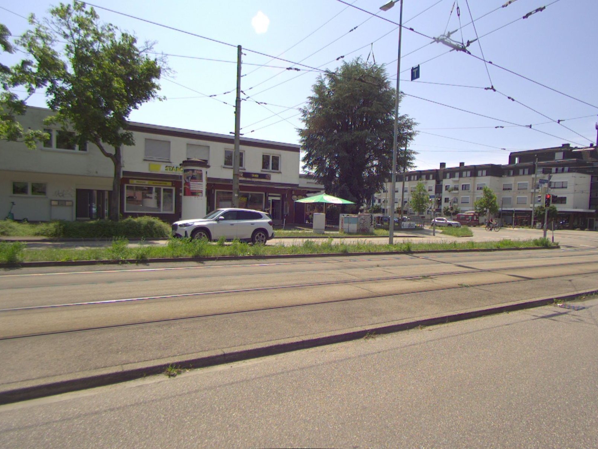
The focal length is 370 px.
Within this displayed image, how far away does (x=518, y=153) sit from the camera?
3074 inches

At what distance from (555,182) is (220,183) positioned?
2637 inches

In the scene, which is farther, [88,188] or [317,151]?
[317,151]

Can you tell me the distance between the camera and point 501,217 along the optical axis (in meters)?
71.6

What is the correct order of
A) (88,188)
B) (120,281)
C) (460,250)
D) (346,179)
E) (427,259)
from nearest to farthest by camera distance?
(120,281) → (427,259) → (460,250) → (88,188) → (346,179)

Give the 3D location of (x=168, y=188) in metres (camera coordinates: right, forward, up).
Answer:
(-11.15, 31.56, 2.95)

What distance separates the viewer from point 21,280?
7040mm

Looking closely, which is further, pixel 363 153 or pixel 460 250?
pixel 363 153

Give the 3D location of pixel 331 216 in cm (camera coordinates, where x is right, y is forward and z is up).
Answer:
(358, 4033, 83)

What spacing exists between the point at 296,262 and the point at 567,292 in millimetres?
6556

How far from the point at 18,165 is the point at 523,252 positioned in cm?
2777

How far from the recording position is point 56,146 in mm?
23364

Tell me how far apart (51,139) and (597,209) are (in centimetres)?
7858

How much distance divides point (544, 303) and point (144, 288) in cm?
764

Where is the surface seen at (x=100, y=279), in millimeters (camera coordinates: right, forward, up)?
(-3984, 7395, -1059)

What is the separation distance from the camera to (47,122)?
22.9 metres

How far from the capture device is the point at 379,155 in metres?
40.1

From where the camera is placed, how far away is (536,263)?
12.3m

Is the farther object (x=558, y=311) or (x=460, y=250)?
(x=460, y=250)

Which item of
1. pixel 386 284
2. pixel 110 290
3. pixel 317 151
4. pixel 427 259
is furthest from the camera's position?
pixel 317 151

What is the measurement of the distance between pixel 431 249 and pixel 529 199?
7052 centimetres

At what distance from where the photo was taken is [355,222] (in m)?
28.2

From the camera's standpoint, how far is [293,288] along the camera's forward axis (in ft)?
23.7
